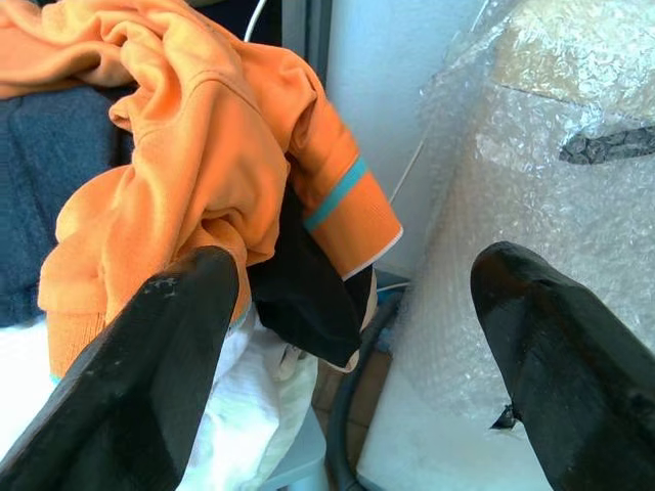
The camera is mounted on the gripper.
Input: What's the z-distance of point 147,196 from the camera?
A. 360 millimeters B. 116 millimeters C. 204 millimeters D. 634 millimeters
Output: B. 116 millimeters
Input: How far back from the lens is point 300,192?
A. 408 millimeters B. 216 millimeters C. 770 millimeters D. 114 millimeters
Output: B. 216 millimeters
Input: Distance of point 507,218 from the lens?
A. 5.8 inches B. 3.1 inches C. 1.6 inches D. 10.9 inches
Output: D. 10.9 inches
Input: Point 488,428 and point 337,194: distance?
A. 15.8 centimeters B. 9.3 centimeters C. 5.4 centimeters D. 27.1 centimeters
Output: D. 27.1 centimeters
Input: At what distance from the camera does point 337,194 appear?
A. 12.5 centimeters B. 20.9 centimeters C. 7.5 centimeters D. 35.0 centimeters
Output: B. 20.9 centimeters
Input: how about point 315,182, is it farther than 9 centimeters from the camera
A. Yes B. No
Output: A. Yes
